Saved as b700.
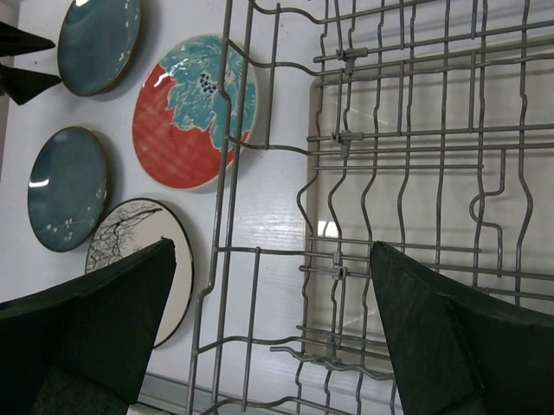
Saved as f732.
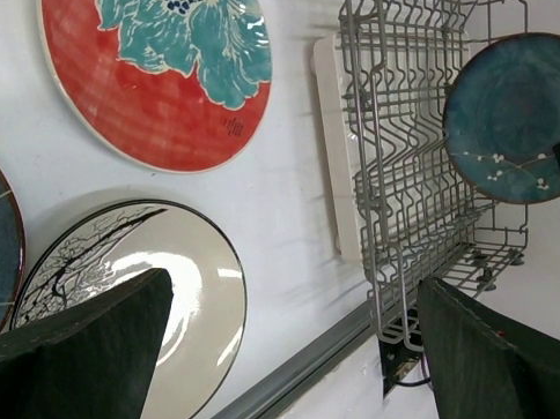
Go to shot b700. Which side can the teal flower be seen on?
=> Left.
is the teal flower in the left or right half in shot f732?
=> Left.
